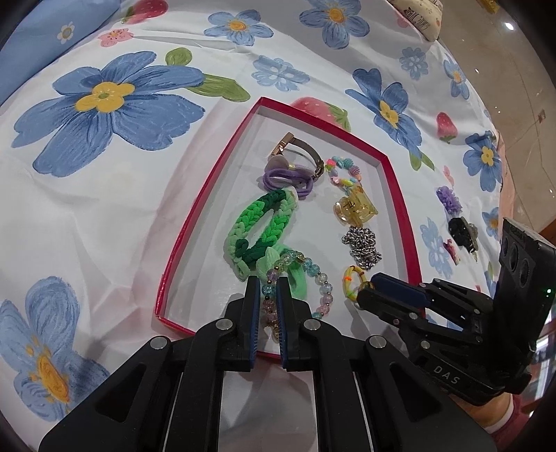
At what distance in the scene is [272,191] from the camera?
0.185 metres

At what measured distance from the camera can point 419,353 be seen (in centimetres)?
8.6

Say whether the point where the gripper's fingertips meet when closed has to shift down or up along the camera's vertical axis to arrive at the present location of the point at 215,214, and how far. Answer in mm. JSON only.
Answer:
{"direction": "up", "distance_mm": 46}

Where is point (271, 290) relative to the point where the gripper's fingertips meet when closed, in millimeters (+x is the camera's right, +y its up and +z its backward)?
(3, -1, 7)

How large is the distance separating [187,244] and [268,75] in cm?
35.4

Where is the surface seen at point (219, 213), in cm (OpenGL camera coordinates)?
(-3.7, 1.2, -16.1)

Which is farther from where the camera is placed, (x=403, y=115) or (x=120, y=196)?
(x=403, y=115)

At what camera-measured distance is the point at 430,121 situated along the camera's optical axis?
46.5cm

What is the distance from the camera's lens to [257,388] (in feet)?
0.344

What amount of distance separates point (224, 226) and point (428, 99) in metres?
0.705

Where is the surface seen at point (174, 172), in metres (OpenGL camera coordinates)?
(-0.081, 0.049, -0.168)

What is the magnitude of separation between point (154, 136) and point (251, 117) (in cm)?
11.7

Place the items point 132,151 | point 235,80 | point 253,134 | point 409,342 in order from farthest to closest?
point 235,80
point 253,134
point 132,151
point 409,342

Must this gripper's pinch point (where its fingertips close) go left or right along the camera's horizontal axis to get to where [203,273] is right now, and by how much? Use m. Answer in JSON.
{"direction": "left", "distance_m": 0.042}

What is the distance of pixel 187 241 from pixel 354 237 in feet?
0.500

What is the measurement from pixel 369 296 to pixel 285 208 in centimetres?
9.6

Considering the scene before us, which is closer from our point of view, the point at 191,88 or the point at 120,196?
the point at 120,196

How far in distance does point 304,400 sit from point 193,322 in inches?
3.56

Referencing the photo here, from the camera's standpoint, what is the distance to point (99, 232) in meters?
0.117

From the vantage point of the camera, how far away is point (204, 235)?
14.7 cm

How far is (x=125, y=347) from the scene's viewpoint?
7.6 centimetres

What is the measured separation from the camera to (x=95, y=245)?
4.38 inches

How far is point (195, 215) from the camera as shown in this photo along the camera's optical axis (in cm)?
13.2

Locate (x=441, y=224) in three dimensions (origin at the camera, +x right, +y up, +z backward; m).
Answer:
(0.336, 0.008, -0.313)

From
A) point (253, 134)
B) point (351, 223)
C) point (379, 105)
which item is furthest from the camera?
point (379, 105)

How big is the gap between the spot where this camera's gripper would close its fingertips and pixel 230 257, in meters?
0.033

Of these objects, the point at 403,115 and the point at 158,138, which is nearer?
the point at 158,138
